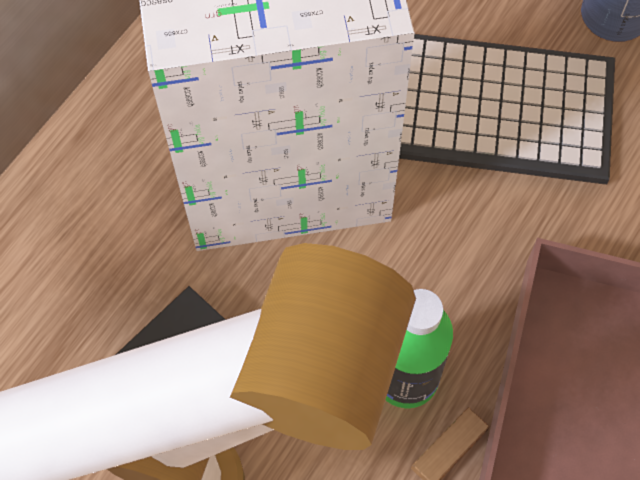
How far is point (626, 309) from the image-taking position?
972mm

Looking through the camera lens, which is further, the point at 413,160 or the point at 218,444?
the point at 413,160

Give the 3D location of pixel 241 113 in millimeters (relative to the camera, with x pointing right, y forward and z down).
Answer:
(-55, 796, -89)

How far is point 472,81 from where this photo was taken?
1.048m

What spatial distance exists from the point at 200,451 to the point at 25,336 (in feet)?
1.218

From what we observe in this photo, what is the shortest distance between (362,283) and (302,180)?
45.0 cm

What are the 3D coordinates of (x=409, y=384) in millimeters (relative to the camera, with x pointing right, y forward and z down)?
(69, 877, 112)

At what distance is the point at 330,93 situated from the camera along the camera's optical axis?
791mm

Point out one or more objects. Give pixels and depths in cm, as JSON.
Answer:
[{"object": "box", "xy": [280, 111], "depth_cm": 80.2}]

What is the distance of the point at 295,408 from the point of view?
452 millimetres

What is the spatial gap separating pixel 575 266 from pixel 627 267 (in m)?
0.045

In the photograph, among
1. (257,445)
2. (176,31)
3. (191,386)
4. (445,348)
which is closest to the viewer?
(191,386)

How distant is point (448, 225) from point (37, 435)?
575mm

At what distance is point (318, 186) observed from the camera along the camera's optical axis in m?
0.921

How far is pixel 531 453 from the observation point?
3.026ft

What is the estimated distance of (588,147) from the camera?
1.022m

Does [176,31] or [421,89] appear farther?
[421,89]

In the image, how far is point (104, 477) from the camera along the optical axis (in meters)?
0.919
